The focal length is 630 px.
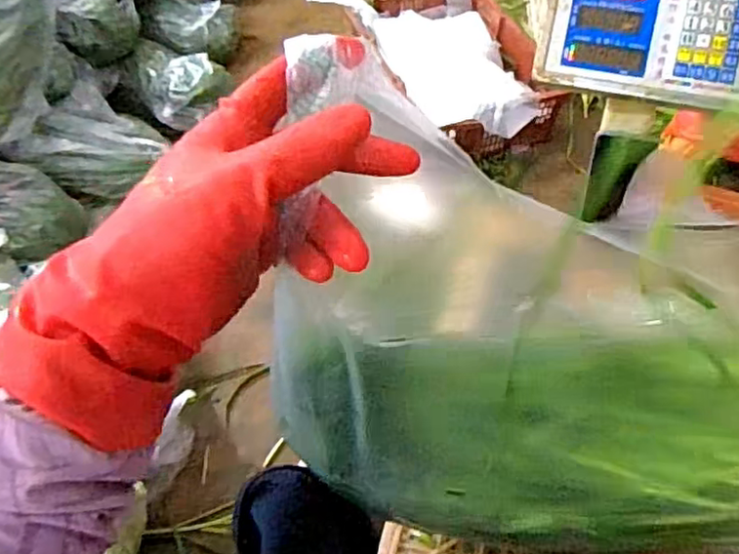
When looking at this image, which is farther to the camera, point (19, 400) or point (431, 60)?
point (431, 60)

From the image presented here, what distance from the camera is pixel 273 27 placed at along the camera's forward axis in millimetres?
1658

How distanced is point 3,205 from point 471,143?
2.589 ft

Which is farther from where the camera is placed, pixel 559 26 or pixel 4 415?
pixel 559 26

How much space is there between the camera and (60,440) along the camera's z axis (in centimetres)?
23.6

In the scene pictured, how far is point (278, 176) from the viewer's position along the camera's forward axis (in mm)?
244

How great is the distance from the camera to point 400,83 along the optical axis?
3.891ft

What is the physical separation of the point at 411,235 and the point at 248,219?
0.89m

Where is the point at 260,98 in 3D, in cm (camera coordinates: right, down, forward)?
(-4.6, -7.8, 28.5)

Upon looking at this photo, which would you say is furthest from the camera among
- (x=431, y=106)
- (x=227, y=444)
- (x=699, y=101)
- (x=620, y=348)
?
(x=431, y=106)

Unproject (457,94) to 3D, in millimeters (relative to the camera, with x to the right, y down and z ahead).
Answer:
(166, -339, 1164)

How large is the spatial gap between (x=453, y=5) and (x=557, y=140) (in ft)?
1.40

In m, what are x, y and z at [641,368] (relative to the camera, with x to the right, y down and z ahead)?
(0.242, 0.081, 0.537)

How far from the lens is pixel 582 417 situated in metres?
0.55

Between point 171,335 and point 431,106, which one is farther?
point 431,106

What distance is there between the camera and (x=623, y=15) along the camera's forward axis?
63.1cm

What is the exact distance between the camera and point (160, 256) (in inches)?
9.34

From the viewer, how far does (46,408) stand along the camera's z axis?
23.4 cm

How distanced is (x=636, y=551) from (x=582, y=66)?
1.691 feet

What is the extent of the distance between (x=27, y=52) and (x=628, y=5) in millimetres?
978

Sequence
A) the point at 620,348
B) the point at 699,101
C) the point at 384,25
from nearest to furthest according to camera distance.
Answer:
1. the point at 620,348
2. the point at 699,101
3. the point at 384,25

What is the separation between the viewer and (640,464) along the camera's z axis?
20.25 inches

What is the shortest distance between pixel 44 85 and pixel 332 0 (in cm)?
56.8
